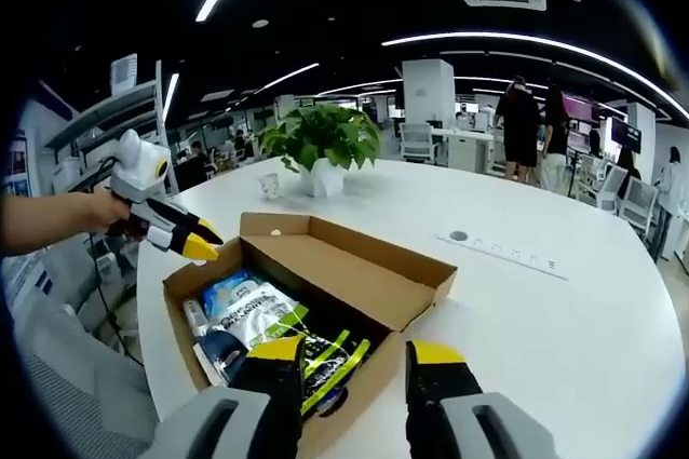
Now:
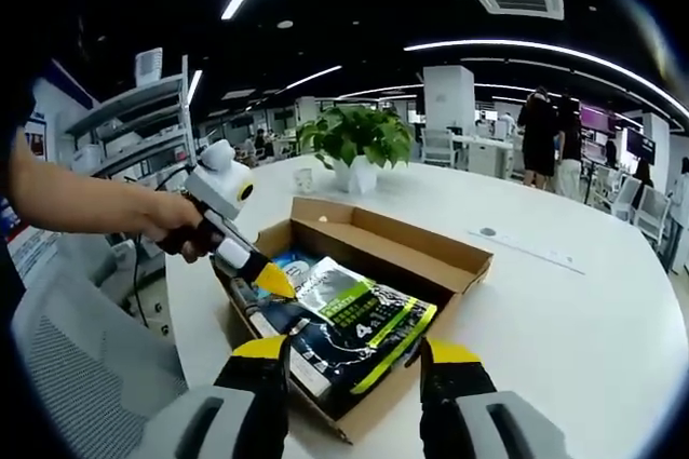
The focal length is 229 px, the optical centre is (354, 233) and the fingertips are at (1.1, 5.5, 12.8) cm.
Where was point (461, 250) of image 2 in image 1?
[424, 263]
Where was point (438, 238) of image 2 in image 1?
[399, 250]
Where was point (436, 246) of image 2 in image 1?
[397, 259]
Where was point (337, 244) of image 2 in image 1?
[278, 266]
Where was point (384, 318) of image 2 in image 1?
[313, 353]
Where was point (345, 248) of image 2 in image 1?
[285, 271]
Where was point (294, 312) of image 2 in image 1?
[228, 342]
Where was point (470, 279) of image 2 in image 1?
[430, 297]
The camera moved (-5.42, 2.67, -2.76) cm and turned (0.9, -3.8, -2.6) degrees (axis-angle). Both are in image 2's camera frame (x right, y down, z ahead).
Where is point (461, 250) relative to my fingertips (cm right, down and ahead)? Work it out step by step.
Match in image 1: (424, 263)
Lens distortion: too large to triangulate
Depth ≈ 33.2 cm
Right of the camera ≈ 16.9 cm
Down from the camera ≈ 2.5 cm
Offset = (right, down, depth) - fingertips = (16.9, 2.5, 33.2) - (1.1, 5.5, 12.8) = (15.8, -3.0, 20.4) cm
Would closing now pinch that exact spot? no
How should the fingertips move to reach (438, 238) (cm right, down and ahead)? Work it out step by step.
Match in image 1: (399, 250)
Lens distortion: too large to triangulate
Depth ≈ 35.8 cm
Right of the camera ≈ 13.9 cm
Down from the camera ≈ 0.7 cm
Offset = (right, down, depth) - fingertips = (13.9, 0.7, 35.8) - (1.1, 5.5, 12.8) = (12.8, -4.8, 23.0) cm
Would closing now pinch that exact spot? no
